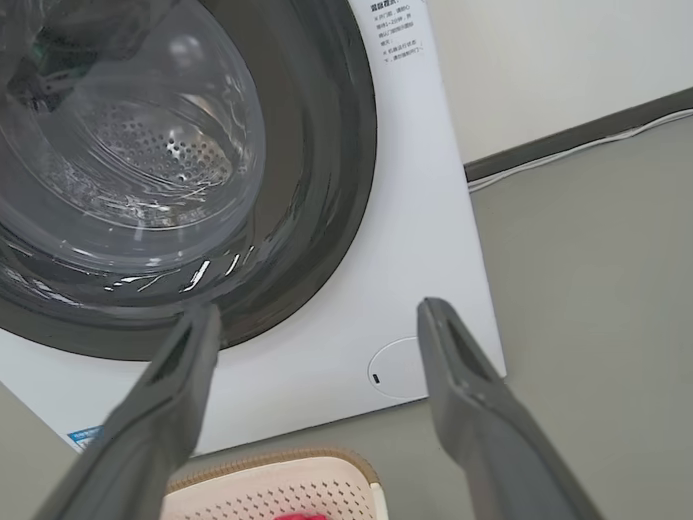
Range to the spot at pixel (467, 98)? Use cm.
Looks like 90.8 cm.
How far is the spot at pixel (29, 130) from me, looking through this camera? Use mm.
Its depth is about 435 mm.
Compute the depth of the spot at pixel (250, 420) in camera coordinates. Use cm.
Looks like 63.2 cm.
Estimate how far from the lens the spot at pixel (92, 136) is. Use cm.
That's 44.9 cm.
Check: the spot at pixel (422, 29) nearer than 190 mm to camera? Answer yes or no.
no
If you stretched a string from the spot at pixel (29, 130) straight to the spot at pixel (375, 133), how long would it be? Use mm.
About 326 mm.
